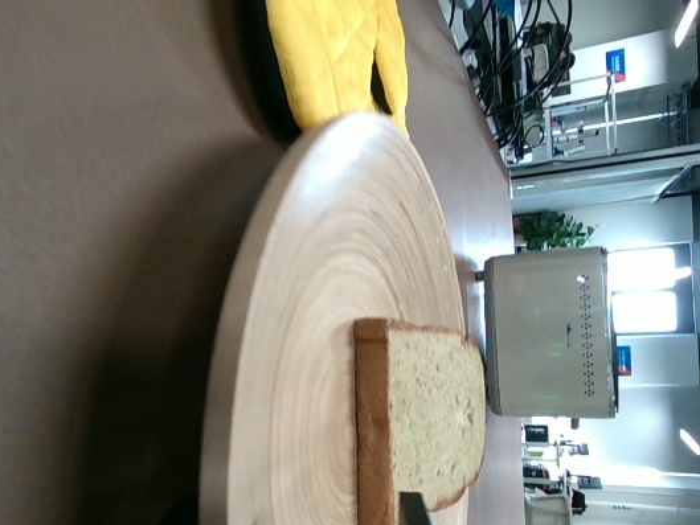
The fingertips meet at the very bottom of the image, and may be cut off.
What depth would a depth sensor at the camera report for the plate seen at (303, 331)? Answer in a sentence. The camera's distance to the plate seen at (303, 331) comes out to 202 millimeters.
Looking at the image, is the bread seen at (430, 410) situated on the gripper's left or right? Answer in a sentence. In the photo, the bread seen at (430, 410) is found to the right of the gripper.
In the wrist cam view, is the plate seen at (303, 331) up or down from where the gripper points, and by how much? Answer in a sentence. The up/down offset of the plate seen at (303, 331) from the tool axis, in the end effector's frame, is 56 millimeters up.
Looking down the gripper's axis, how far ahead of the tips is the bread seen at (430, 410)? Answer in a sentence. In the pointing direction, the distance still to close between the jaws and the bread seen at (430, 410) is 142 millimeters.
